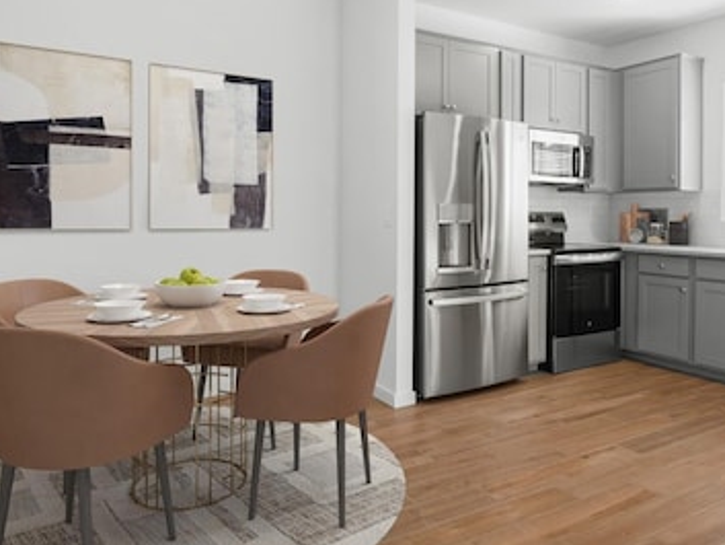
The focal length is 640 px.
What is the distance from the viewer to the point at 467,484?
2818 millimetres

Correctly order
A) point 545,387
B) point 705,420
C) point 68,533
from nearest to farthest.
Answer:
point 68,533, point 705,420, point 545,387

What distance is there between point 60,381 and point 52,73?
7.70ft

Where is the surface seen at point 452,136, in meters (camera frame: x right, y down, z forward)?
(0.58, -0.87, 4.06)

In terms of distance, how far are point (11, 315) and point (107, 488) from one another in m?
0.89

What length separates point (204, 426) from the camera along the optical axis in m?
3.65

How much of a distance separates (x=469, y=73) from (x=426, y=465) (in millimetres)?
2910

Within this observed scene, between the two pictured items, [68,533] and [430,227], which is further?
[430,227]

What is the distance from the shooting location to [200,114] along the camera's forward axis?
405cm

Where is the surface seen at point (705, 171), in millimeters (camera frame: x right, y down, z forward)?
(2848, -837, 5158)

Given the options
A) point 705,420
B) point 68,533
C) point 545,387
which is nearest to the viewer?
point 68,533

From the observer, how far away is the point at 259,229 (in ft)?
14.1

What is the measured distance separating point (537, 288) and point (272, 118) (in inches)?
89.4

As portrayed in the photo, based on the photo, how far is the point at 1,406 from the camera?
1.96 metres

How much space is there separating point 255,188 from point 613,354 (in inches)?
124

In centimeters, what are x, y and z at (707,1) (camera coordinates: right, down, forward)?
(260, -204, 466)

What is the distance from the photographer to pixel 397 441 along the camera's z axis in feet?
11.1

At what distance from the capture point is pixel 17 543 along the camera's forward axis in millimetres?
2346

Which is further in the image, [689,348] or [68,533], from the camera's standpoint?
[689,348]

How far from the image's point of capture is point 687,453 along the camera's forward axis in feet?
10.4

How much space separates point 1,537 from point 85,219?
2.07 metres

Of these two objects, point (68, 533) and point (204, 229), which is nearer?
point (68, 533)

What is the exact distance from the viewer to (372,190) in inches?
165
